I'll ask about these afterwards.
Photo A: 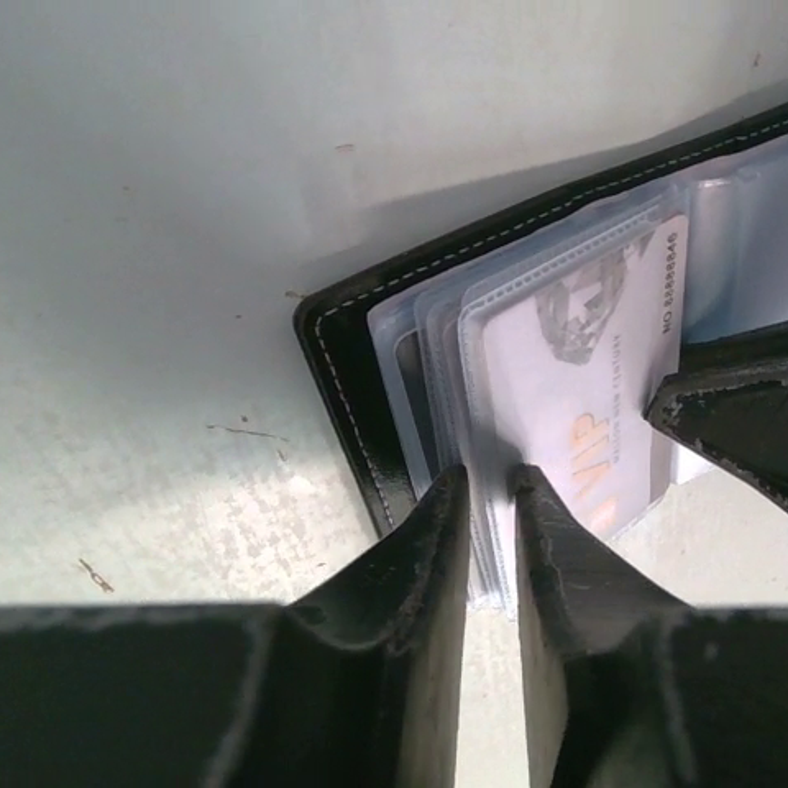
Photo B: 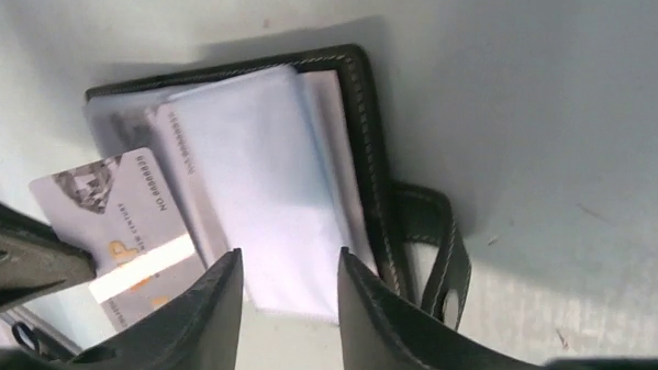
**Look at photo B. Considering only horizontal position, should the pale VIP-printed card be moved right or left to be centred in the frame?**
right

